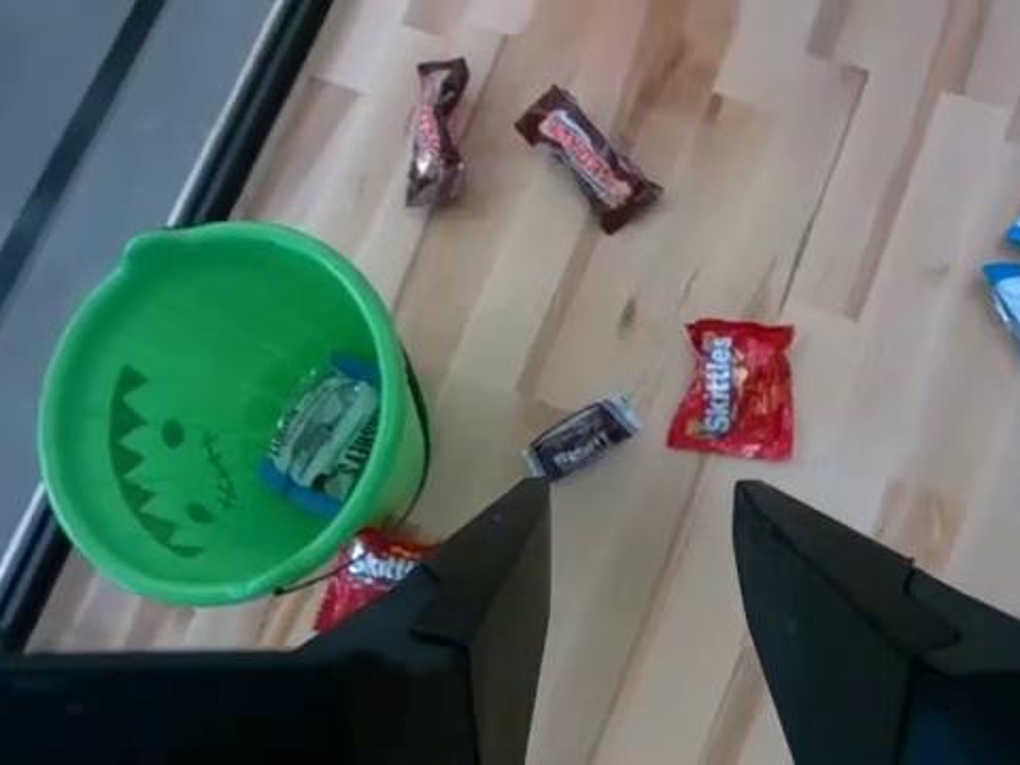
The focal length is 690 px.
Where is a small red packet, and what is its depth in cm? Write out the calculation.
Position in the image: (734, 415)
Endpoints: (729, 454), (741, 325)
Apparent size = sqrt((741 - 729)^2 + (454 - 325)^2) = 130 px
True size ≈ 7.4 cm
Depth = focal length * true size / apparent size = 690 * 7.4 / 130 = 39.3 cm
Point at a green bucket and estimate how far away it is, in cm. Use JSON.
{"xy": [228, 307], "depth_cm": 35.5}
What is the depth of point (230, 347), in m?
0.380
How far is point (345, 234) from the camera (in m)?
0.447
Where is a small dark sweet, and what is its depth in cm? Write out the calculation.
Position in the image: (555, 126)
Endpoints: (531, 107), (638, 214)
Apparent size = sqrt((638 - 531)^2 + (214 - 107)^2) = 151 px
True size ≈ 9.4 cm
Depth = focal length * true size / apparent size = 690 * 9.4 / 151 = 43.0 cm
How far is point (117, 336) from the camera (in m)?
0.323
